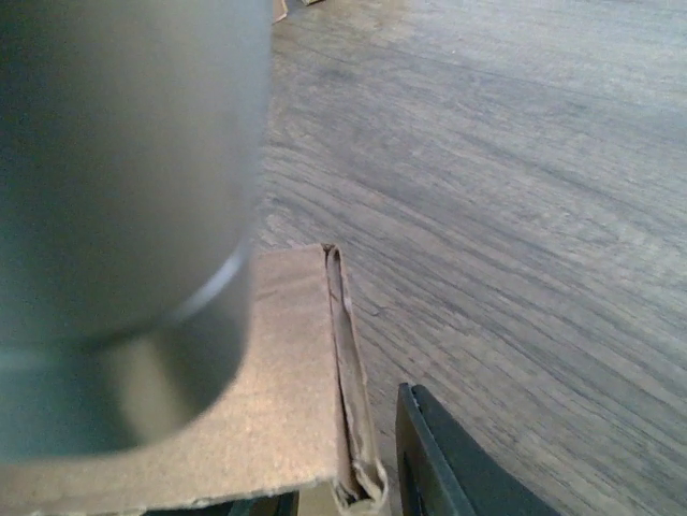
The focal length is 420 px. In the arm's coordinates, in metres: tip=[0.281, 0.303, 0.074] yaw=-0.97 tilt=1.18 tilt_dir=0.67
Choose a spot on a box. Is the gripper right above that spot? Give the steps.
Box: at (290, 427)
Where the gripper would land: (348, 409)
Error right in the picture ≈ -0.002 m
Error up in the picture ≈ -0.017 m
Picture right, in the arm's axes = (cos(yaw), sin(yaw)) = (cos(-0.97), sin(-0.97)) = (0.565, -0.825)
Picture up, in the arm's axes = (-sin(yaw), cos(yaw)) = (0.825, 0.565)
Move = error right × picture right + error up × picture up = -0.002 × (0.565, -0.825) + (-0.017) × (0.825, 0.565) = (-0.015, -0.008) m
Target = tip + move = (0.281, 0.303) + (-0.015, -0.008) = (0.266, 0.295) m
Distance to move = √((-0.015)² + (-0.008)²) = 0.017 m
Lined up (within 0.02 m)? 0.017 < 0.02, so yes
